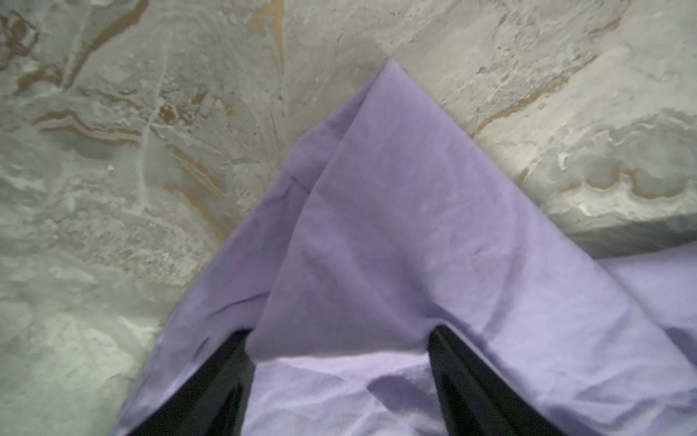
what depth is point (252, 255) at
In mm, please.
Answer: Roughly 97 mm
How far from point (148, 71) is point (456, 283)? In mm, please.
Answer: Roughly 141 mm
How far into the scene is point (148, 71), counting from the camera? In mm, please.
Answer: Roughly 86 mm
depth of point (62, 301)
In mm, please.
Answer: Roughly 96 mm
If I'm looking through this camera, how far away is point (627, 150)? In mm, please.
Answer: Roughly 104 mm
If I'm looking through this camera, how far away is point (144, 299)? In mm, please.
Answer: Roughly 99 mm
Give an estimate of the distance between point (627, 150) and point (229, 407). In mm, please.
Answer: Roughly 183 mm
